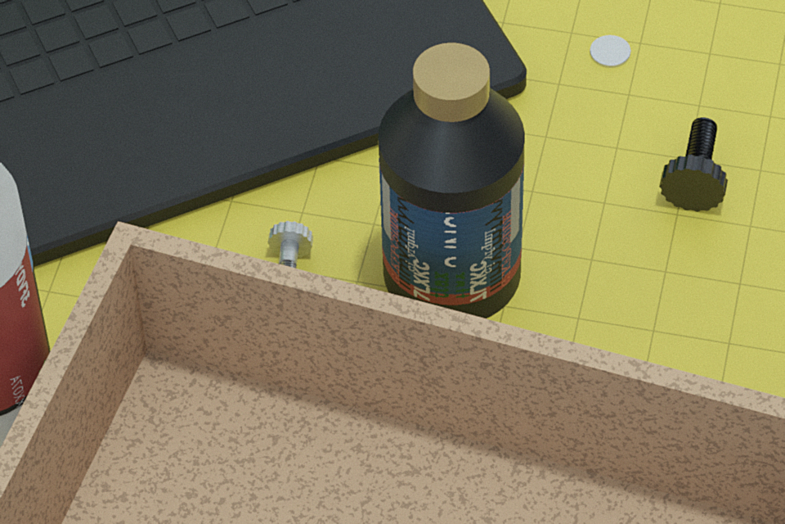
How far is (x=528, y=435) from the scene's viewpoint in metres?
1.09

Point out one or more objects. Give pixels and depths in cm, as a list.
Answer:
- coin (610,51): 123.4 cm
- bottle (452,187): 107.2 cm

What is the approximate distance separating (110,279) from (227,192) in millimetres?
128

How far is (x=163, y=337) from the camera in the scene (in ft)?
3.68

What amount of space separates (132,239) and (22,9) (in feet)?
0.68

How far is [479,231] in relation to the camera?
1095mm

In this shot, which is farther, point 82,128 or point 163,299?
point 82,128

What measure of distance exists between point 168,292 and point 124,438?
64mm

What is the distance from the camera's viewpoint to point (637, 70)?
4.033ft

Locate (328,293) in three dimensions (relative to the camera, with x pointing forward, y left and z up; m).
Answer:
(1.061, 0.025, -0.012)

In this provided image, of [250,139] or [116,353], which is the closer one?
[116,353]

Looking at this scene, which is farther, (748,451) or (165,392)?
(165,392)

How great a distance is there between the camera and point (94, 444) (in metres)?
1.10

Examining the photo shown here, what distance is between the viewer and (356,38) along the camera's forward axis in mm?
1229

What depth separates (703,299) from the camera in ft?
3.77

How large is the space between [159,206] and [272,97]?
0.256 feet

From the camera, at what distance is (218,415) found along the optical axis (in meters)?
1.11

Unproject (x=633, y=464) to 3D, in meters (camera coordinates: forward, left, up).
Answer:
(1.078, -0.096, -0.081)
